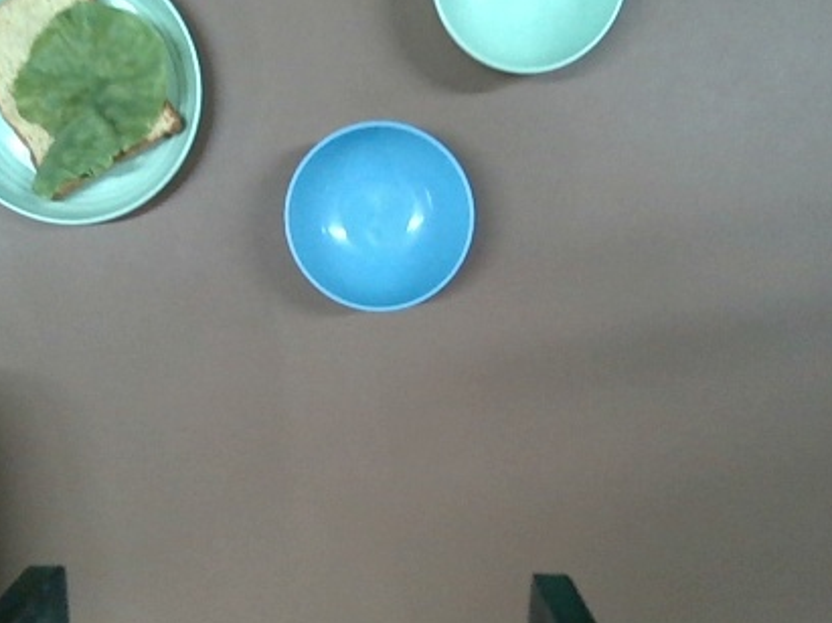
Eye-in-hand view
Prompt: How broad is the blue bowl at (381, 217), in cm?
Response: Around 13.7 cm

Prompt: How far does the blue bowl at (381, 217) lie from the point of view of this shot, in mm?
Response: Around 605 mm

